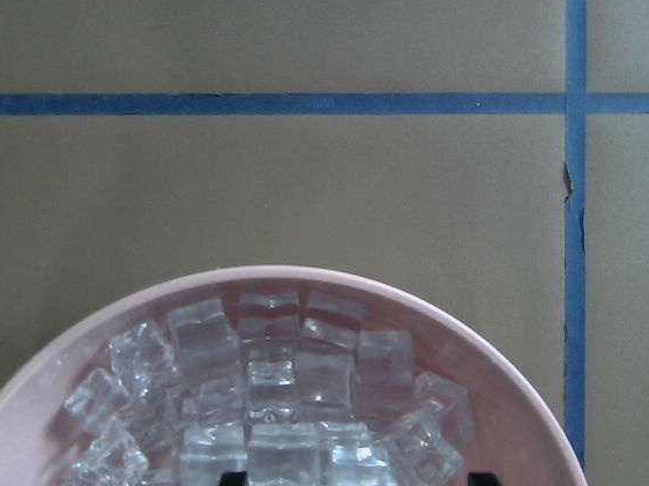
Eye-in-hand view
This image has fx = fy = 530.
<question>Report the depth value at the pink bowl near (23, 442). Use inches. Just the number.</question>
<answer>7.1</answer>
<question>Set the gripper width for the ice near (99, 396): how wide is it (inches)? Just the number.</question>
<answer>0.8</answer>
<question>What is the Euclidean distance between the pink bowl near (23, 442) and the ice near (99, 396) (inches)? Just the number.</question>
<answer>1.1</answer>
